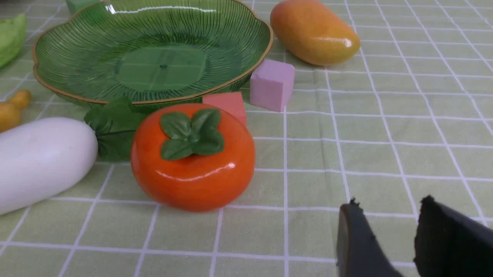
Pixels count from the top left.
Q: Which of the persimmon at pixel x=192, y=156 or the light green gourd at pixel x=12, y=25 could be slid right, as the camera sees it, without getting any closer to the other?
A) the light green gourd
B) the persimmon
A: B) the persimmon
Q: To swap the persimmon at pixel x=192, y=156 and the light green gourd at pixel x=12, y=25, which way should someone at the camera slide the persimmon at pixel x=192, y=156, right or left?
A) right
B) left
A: B) left
